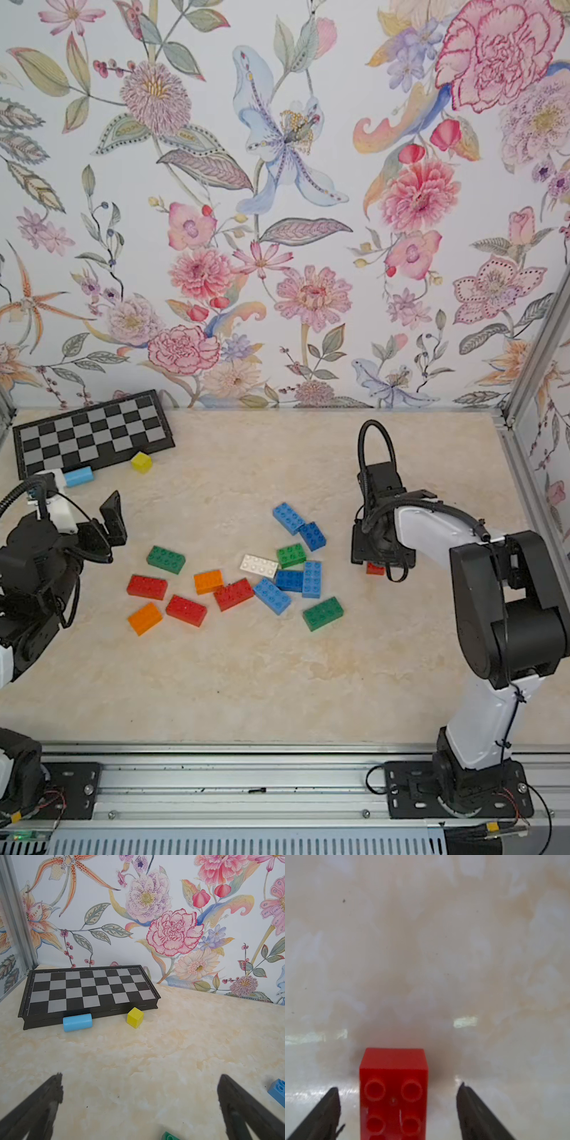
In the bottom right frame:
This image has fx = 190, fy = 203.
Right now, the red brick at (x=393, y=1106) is 1.3 cm from the gripper tips.
